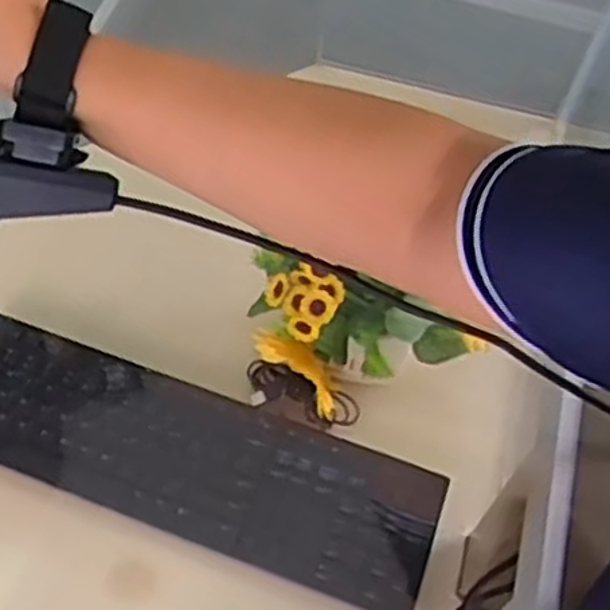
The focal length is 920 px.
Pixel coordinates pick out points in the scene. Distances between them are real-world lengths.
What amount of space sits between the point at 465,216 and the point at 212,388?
472 mm

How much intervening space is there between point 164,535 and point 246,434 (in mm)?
106

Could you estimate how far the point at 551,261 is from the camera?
35.2 cm

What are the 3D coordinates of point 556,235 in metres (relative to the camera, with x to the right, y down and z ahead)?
(0.093, -0.026, 0.347)

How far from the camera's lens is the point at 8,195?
41.6cm

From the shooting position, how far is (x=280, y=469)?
2.493 feet

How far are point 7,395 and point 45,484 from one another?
0.285 feet

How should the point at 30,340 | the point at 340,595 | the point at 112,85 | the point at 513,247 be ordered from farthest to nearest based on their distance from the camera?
the point at 30,340, the point at 340,595, the point at 112,85, the point at 513,247

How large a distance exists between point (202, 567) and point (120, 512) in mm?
81

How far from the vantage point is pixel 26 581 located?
27.64 inches

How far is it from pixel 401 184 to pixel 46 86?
0.546 feet

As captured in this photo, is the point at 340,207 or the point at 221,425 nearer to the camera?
the point at 340,207

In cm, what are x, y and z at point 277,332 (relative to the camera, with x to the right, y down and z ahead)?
(-2.2, 2.2, 72.7)

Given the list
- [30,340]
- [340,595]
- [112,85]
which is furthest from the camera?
[30,340]

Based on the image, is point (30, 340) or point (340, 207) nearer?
point (340, 207)

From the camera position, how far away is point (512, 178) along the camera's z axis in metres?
0.371

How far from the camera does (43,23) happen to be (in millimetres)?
405

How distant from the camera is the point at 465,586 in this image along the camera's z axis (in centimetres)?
74.4

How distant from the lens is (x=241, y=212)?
17.57 inches

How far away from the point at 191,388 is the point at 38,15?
428 mm

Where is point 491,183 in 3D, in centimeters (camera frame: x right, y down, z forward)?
(7.5, -4.9, 37.6)

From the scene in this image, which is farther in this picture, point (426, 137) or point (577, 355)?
point (426, 137)

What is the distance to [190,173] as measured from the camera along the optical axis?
43.5 cm
